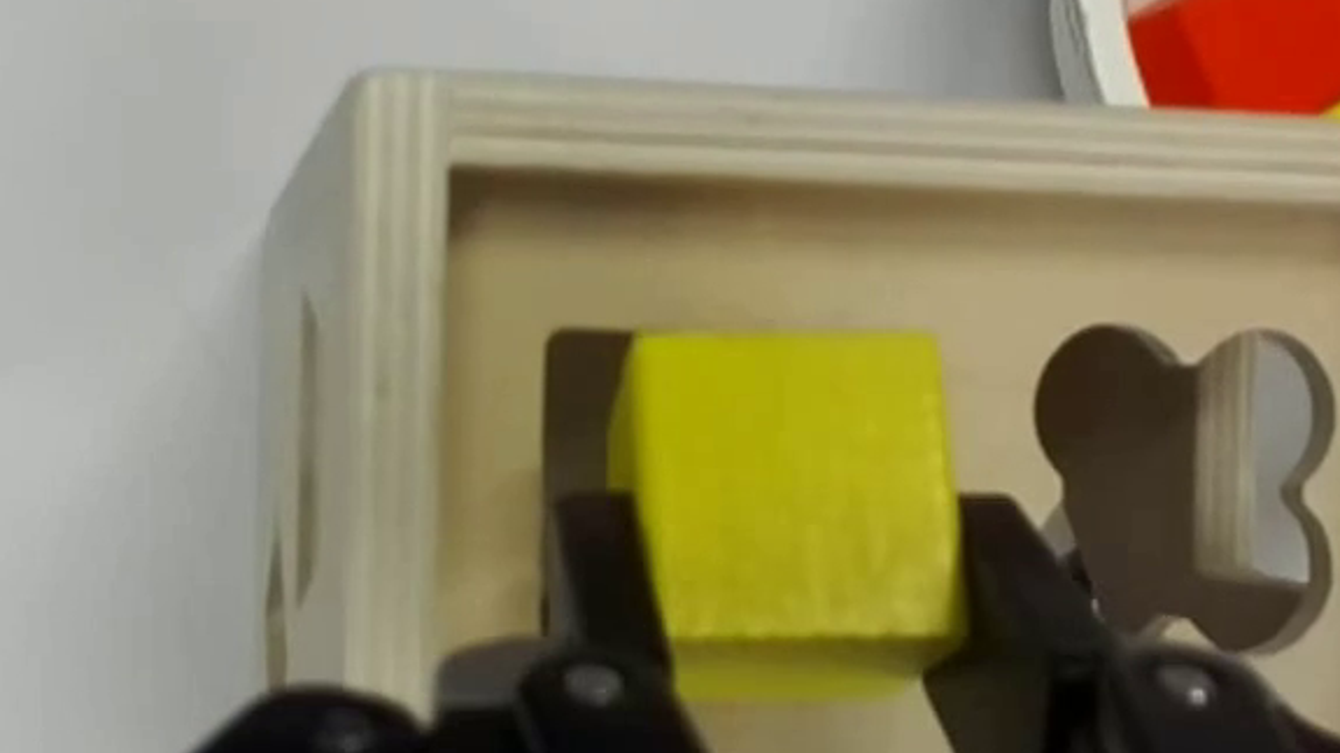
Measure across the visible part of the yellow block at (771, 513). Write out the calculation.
Real size ≈ 2.9 cm
Endpoints: (642, 520), (953, 505)
Size in pixels = sqrt((953 - 642)^2 + (520 - 505)^2) = 311 px
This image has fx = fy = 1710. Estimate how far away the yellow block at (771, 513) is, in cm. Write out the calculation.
Depth = focal length * real size / size in pixels = 1710 * 2.9 / 311 = 15.9 cm
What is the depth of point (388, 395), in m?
0.164
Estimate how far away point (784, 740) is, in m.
0.184
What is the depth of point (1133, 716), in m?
0.123
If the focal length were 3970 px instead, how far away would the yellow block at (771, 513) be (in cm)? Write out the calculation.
Depth = focal length * real size / size in pixels = 3970 * 2.9 / 311 = 37.0 cm
